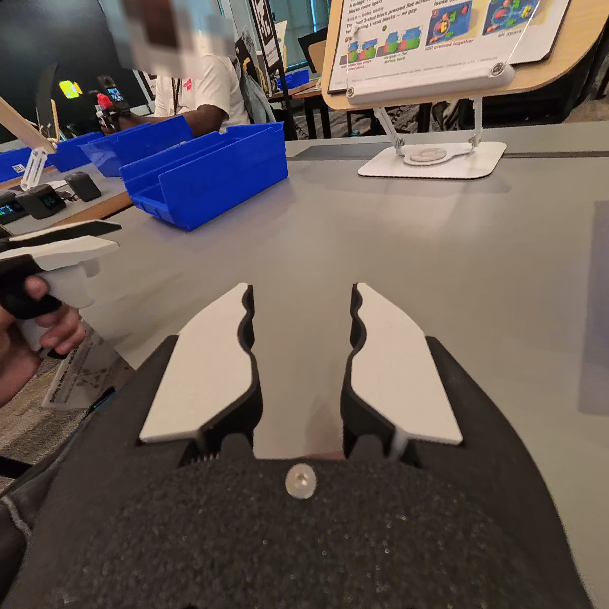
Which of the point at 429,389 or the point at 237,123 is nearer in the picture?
the point at 429,389

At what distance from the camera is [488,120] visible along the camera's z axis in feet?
4.69

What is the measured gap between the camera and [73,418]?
111.1cm

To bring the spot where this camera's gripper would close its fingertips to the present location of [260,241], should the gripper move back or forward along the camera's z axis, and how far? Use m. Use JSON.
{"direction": "forward", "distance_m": 0.247}

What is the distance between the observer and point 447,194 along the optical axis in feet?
1.24

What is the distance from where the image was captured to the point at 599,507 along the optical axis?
12.4 centimetres

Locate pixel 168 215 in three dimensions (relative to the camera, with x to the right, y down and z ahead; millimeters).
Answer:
(-238, -155, 445)

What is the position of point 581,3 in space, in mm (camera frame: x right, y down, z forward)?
(279, -303, 257)

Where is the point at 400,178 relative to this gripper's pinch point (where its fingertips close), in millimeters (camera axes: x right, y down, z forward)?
(172, -214, 310)

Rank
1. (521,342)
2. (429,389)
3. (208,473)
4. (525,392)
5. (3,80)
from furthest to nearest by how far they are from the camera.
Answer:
(3,80)
(521,342)
(525,392)
(429,389)
(208,473)

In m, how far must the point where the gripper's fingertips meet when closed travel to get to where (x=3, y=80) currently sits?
4.17

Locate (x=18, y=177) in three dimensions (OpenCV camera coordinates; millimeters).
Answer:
(-1500, -664, 1338)

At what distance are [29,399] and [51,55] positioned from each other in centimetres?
345.4

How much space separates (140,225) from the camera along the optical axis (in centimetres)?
55.1

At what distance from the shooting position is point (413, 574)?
39 millimetres

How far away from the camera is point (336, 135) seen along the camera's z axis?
3533mm

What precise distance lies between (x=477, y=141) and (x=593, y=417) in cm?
47.2

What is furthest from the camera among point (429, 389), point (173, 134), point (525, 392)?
point (173, 134)

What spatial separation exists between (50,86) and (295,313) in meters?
2.38

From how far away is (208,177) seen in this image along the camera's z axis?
0.45 metres

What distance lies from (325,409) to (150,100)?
4.65 meters

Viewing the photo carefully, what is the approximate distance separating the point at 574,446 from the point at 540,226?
244 millimetres

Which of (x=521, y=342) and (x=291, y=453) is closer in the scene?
(x=291, y=453)

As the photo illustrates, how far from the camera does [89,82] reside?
9.247ft

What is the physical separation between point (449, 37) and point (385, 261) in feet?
0.98

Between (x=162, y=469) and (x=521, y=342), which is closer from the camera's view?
(x=162, y=469)

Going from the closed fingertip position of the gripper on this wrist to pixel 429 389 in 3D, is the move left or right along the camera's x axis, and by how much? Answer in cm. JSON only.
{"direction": "right", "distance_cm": 3.6}
